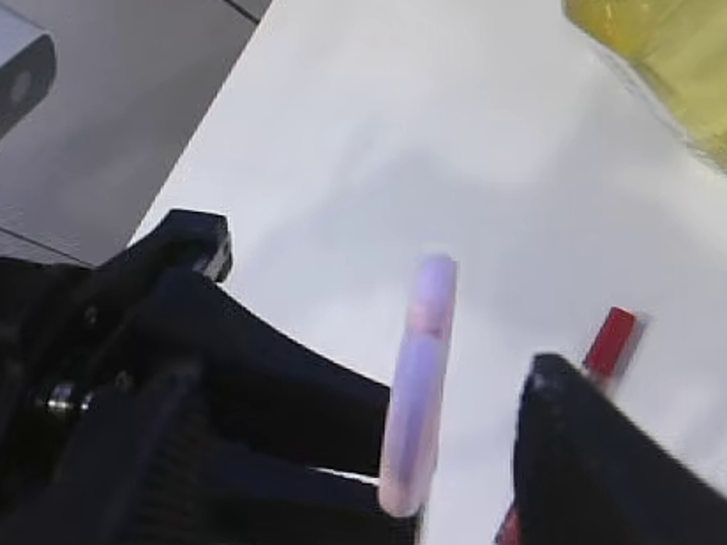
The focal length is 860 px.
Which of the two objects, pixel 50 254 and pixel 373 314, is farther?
pixel 50 254

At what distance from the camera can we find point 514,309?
0.48 meters

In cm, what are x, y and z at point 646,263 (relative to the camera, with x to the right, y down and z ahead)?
(14.3, -0.5, 44.0)

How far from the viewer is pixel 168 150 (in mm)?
1251

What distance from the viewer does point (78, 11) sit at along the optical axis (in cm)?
108.7

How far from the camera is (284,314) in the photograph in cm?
61.6

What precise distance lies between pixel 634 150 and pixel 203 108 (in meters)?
0.89

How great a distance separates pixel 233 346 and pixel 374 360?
0.34 m

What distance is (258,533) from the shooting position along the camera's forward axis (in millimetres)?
178

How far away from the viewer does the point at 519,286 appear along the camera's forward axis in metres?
0.49

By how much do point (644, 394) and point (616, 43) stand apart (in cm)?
17.1

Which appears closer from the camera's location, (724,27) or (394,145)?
(724,27)

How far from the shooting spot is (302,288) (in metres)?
0.61

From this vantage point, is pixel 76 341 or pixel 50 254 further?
pixel 50 254

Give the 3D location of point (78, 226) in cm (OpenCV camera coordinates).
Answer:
(-40.4, -6.6, 123.1)

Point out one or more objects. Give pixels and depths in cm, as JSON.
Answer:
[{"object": "scissors", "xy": [417, 376], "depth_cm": 15.2}]

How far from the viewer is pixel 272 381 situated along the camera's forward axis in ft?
0.66
